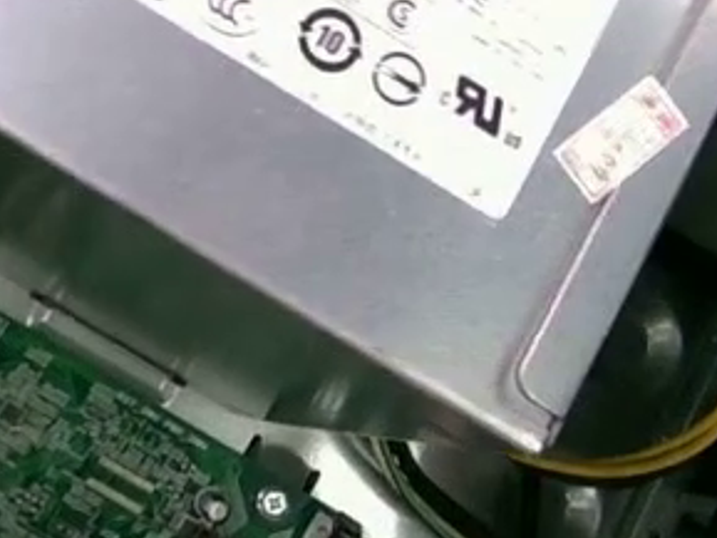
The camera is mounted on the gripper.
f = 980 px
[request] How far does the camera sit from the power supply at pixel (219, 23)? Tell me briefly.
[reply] Close to 10.1 cm.
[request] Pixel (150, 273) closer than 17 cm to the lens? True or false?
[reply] true
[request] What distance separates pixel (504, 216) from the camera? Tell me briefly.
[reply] Maybe 10.8 cm.
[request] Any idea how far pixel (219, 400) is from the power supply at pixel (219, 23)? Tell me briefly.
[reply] Just about 14.7 cm.
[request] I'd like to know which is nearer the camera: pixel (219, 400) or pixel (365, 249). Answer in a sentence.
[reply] It looks like pixel (365, 249) is nearer.
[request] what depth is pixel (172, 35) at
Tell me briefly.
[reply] Estimated at 9.9 cm.
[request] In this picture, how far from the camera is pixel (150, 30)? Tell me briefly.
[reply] Somewhere near 9.9 cm.
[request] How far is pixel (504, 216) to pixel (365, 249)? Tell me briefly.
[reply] Estimated: 1.6 cm.
